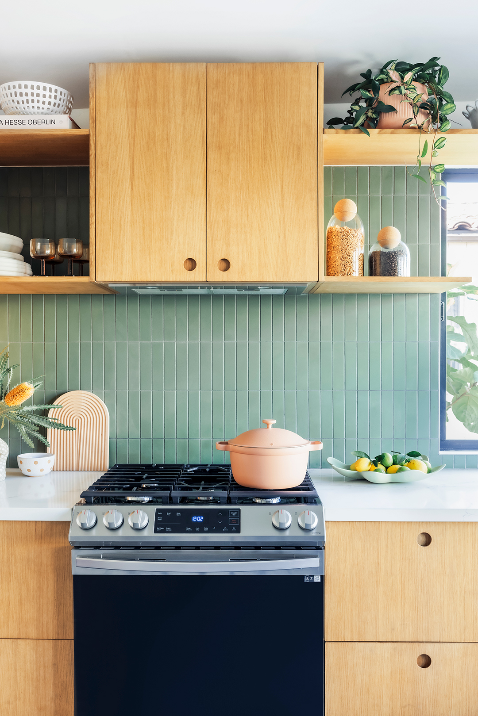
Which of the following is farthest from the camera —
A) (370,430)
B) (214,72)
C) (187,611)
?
(370,430)

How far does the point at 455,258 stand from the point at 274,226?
100 cm

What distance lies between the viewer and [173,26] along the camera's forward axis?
164 centimetres

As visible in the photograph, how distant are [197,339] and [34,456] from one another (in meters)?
0.85

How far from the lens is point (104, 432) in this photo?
83.8 inches

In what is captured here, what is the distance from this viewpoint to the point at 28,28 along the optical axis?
1652mm

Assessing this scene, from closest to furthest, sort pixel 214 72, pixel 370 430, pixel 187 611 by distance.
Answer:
pixel 187 611 → pixel 214 72 → pixel 370 430

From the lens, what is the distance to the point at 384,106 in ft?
5.77

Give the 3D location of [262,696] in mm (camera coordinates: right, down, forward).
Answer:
(71, 1019, 1456)

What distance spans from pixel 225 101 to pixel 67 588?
1751 millimetres

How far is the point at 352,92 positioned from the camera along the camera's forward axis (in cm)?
185

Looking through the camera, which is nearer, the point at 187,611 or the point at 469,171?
the point at 187,611

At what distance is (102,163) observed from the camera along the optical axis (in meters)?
1.75

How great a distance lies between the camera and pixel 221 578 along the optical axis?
4.82 feet

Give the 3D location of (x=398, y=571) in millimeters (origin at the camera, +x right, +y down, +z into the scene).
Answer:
(505, 679, 1537)

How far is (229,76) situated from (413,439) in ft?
5.38

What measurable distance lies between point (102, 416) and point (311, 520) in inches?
42.6

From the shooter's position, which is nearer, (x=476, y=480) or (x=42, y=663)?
(x=42, y=663)

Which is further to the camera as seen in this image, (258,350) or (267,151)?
(258,350)

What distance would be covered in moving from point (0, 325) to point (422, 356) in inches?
74.5

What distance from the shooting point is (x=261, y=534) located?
147 cm

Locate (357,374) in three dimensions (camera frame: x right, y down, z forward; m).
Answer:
(0.53, 0.07, 2.15)

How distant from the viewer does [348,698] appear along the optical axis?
1530 millimetres
